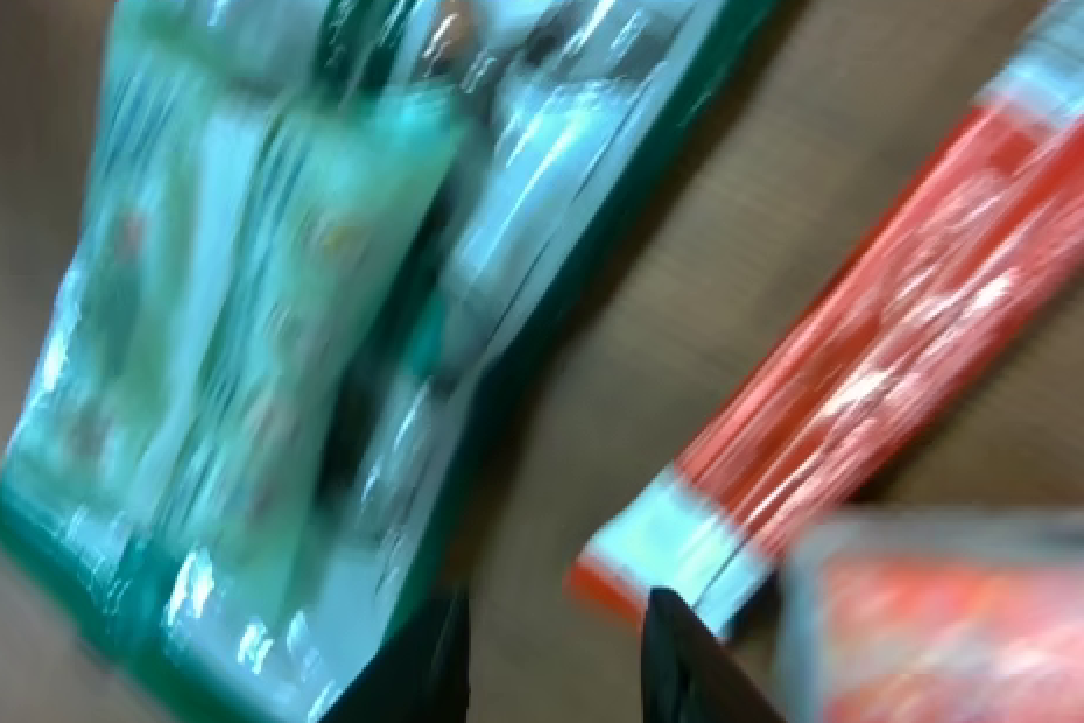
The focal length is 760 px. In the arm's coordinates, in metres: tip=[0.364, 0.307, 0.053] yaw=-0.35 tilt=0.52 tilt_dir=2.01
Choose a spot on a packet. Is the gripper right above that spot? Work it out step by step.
Packet: pixel (1005, 637)
Where the gripper would land: (656, 514)
Gap right in the image: about 0.055 m
Gap up in the image: about -0.004 m
Image right, in the arm's axes = (cos(yaw), sin(yaw)) = (cos(-0.35), sin(-0.35)) = (0.939, -0.343)
Image up, in the arm's axes = (-sin(yaw), cos(yaw)) = (0.343, 0.939)
Move = gap right * image right + gap up * image up = 0.055 * (0.939, -0.343) + (-0.004) * (0.343, 0.939) = (0.050, -0.023) m
Target = tip + move = (0.364, 0.307) + (0.050, -0.023) = (0.414, 0.284) m
Length of the move = sqrt(0.050^2 + (-0.023)^2) = 0.055 m
Lined up (within 0.02 m)? 0.055 >= 0.02, so no
